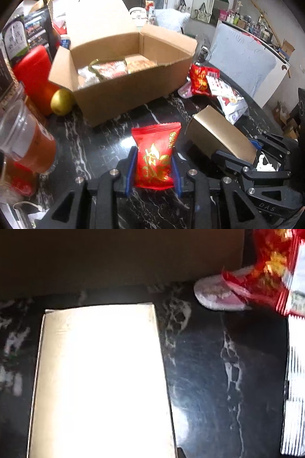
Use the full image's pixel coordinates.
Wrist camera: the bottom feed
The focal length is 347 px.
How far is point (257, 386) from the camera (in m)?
0.176
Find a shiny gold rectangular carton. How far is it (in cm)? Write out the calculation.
Pixel: (104, 430)
Edges: (27, 446), (176, 444)
Size in the image = sqrt((176 - 27)^2 + (446 - 444)^2) = 149 px
Actual size: about 4.7 cm
Depth = focal length * actual size / size in the image = 347 * 4.7 / 149 = 10.9 cm
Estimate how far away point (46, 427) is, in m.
0.110
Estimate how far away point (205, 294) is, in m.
0.225
